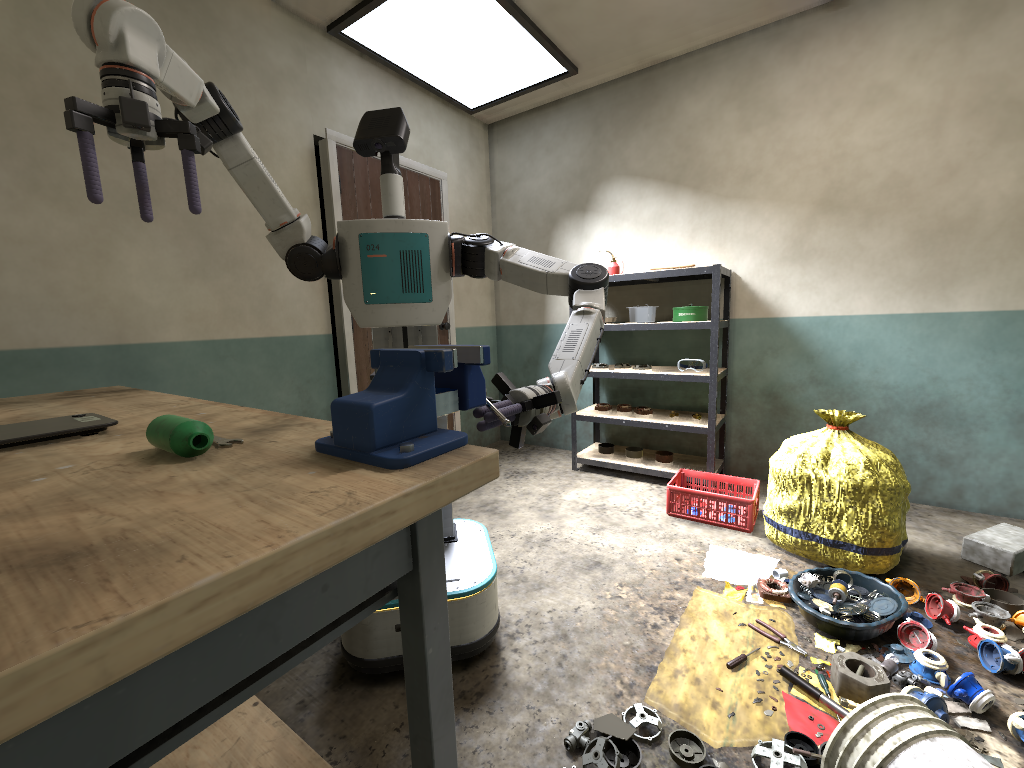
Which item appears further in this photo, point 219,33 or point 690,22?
point 690,22

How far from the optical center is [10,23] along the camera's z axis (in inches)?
55.83

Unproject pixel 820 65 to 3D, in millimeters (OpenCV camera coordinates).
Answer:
(1622, -1674, 2277)

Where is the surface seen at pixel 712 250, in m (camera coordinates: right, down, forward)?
(1.242, -0.827, 2.683)

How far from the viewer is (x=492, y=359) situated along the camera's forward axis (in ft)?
12.063

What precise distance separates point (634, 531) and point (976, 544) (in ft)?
4.339

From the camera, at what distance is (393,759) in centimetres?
104.7

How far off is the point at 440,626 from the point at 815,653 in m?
1.385

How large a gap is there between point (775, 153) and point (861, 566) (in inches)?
84.53

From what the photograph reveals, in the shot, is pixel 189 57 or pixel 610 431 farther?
pixel 610 431

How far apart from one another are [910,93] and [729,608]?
2560 millimetres

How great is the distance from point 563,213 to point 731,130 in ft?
3.761

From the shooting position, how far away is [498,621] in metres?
1.390

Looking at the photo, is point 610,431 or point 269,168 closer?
point 269,168

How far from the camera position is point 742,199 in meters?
2.557

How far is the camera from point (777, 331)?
8.366 feet

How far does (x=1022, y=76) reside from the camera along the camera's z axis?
74.91 inches

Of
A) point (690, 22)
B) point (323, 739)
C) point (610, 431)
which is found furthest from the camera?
point (610, 431)

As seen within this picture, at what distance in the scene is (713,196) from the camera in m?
2.639

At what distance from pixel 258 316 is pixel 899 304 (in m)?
3.231

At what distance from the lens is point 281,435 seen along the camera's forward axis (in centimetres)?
65.2

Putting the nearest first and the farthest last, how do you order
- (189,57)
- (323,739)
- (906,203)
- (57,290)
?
(323,739)
(57,290)
(189,57)
(906,203)

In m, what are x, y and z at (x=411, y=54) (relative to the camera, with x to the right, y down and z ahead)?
(-0.583, -1.911, 2.511)
